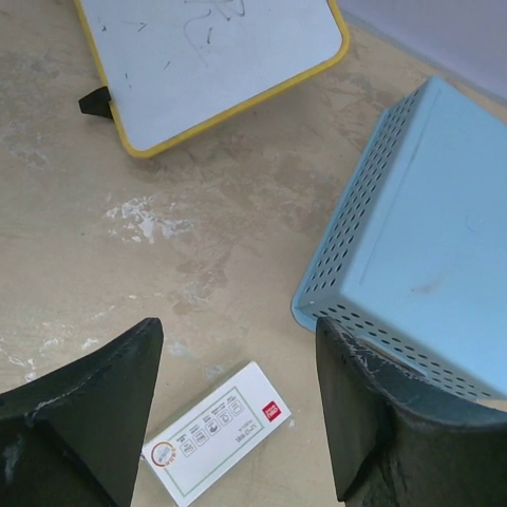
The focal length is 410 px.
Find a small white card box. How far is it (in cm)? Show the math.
Location: (219, 444)
Endpoints: (160, 479), (275, 388)
Size in pixels = sqrt((275 - 160)^2 + (479 - 388)^2) = 147 px
Physical size: about 11.0 cm
Distance = focal length * physical size / size in pixels = 410 * 11.0 / 147 = 30.7 cm
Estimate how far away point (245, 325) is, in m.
0.38
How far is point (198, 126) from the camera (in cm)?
34.9
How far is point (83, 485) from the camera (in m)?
0.08
